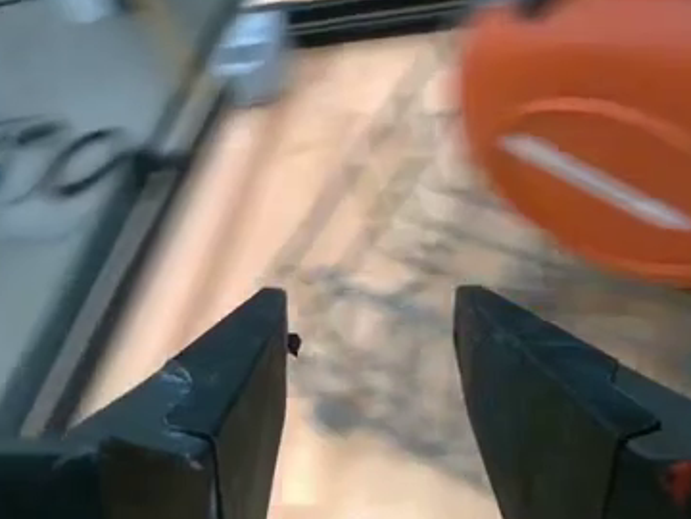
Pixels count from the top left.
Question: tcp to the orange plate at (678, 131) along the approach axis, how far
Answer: 5.4 inches.

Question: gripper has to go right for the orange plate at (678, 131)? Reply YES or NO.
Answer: YES.

